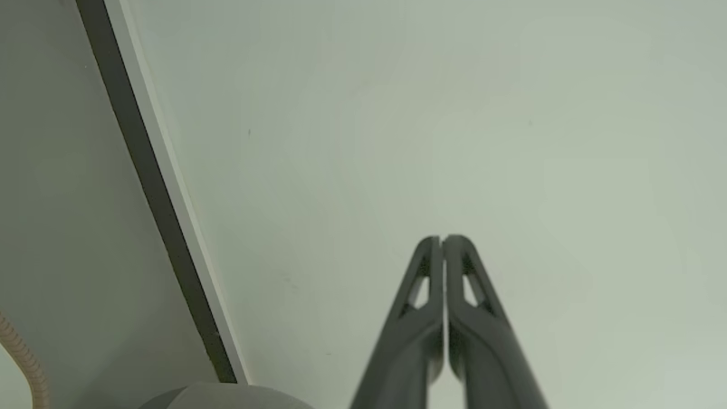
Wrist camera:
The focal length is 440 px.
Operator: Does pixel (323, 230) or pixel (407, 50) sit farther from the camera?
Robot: pixel (323, 230)
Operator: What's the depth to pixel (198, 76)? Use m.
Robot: about 0.661 m
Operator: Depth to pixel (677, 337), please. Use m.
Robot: about 0.743 m
